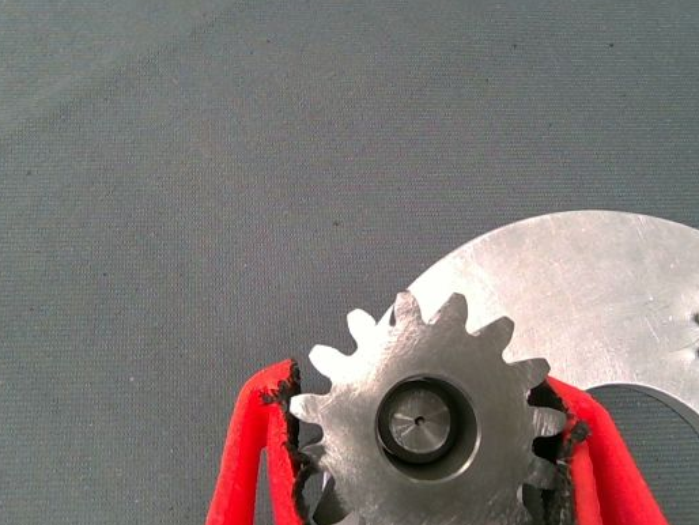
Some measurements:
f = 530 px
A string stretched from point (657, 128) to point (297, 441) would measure 13 centimeters.
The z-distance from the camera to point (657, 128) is 14 centimeters.
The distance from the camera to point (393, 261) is 13 centimeters.
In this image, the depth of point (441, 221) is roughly 13 centimeters.
